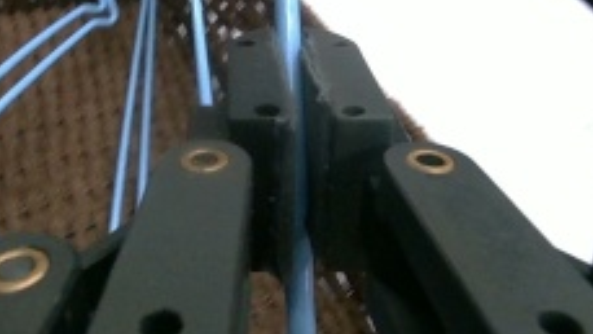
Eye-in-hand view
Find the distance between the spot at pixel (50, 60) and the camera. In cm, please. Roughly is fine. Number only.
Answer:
34
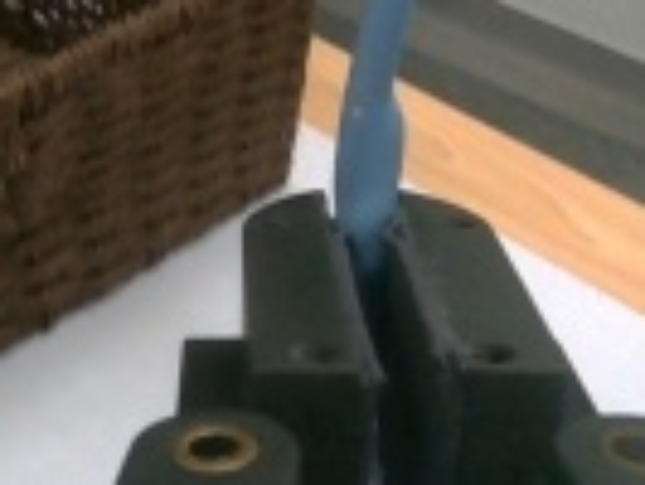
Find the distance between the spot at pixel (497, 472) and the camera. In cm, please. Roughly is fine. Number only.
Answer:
8
